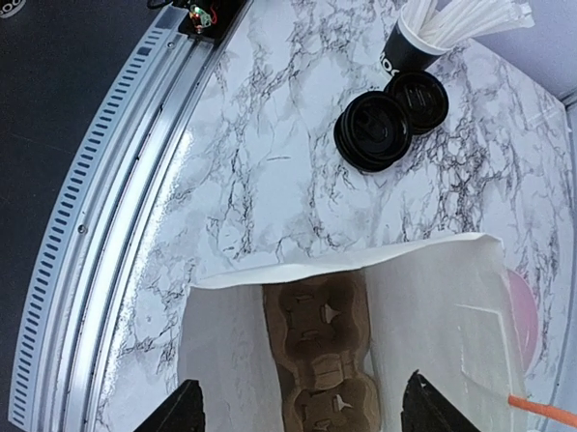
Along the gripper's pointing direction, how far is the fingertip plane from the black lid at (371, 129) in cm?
34.0 cm

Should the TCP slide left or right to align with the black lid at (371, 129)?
Right

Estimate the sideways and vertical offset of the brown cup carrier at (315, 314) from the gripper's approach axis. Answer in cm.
1.7 cm right; 15.4 cm down

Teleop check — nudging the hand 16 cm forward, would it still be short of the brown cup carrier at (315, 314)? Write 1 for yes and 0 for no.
1

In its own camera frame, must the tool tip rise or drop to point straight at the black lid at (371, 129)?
Up

